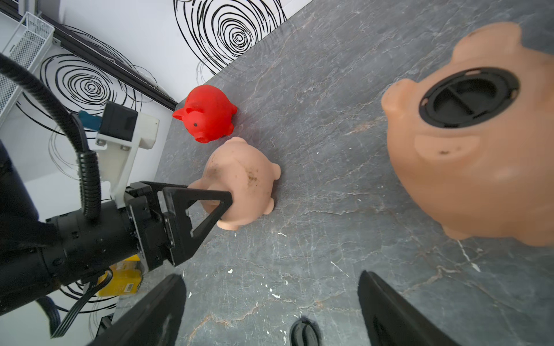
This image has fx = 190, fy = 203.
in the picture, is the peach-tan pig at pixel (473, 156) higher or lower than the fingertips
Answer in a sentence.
The peach-tan pig at pixel (473, 156) is higher in the picture.
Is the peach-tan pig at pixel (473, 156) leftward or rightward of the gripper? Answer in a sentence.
The peach-tan pig at pixel (473, 156) lies to the gripper's right.
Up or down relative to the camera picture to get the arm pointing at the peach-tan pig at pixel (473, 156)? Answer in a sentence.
To be aimed dead at the peach-tan pig at pixel (473, 156), I should move in my camera view up.
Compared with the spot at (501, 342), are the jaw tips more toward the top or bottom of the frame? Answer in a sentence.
The jaw tips are closer to the top edge than the spot at (501, 342).
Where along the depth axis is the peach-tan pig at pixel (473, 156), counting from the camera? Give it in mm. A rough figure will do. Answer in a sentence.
From the lens, the peach-tan pig at pixel (473, 156) is about 99 millimetres away.
